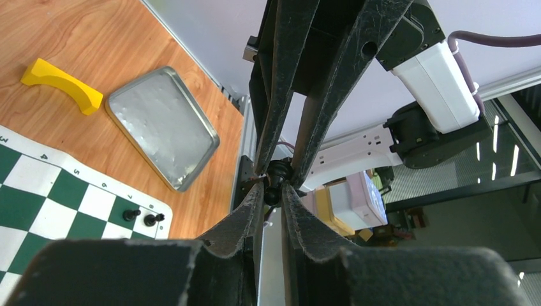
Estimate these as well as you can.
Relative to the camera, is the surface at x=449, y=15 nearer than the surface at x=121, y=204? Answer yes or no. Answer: no
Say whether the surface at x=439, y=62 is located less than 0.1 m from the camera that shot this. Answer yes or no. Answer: no
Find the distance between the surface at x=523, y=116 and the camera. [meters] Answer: 3.569 m
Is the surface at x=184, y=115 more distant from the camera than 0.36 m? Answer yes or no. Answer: yes
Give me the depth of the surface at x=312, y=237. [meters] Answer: 0.078 m
